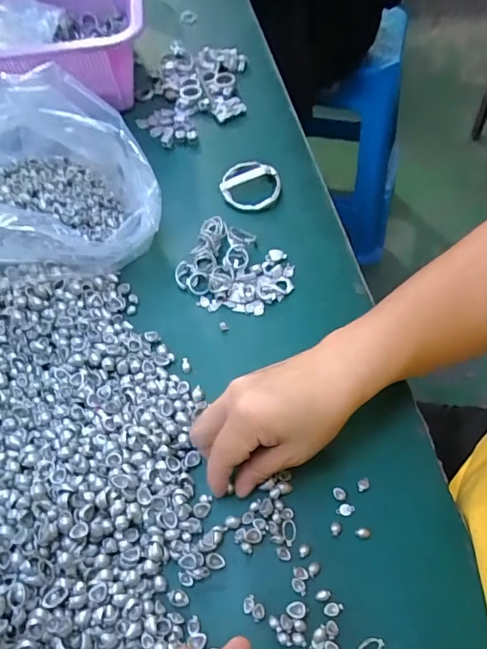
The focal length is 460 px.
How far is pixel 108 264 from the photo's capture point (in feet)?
1.476

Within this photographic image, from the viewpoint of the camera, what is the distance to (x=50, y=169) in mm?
495

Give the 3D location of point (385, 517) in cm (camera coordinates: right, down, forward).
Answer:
(9.9, 13.6, 29.0)

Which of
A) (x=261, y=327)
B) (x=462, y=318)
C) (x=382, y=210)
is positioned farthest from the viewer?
(x=382, y=210)

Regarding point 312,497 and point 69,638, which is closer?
point 69,638

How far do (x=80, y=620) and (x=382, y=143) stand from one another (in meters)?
1.277

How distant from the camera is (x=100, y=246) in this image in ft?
1.457

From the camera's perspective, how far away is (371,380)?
0.297m

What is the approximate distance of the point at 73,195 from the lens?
47.6 cm

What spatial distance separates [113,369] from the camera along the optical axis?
0.382m

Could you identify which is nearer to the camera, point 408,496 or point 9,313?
point 408,496

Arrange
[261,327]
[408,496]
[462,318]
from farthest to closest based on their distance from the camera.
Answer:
[261,327], [462,318], [408,496]

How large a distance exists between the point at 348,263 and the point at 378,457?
19.3 centimetres

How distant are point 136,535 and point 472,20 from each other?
92.56 inches

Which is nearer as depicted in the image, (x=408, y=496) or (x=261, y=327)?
(x=408, y=496)

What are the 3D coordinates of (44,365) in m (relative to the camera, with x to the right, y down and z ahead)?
(-0.163, 0.043, 0.398)

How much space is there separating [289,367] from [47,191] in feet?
0.974

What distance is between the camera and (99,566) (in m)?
0.279

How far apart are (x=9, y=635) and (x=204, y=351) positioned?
0.245 meters

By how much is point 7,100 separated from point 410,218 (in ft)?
4.241

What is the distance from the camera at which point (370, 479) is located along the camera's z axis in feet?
1.014

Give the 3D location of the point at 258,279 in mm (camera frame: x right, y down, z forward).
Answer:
(16, -29, 438)

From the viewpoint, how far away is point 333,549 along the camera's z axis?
28.0 centimetres
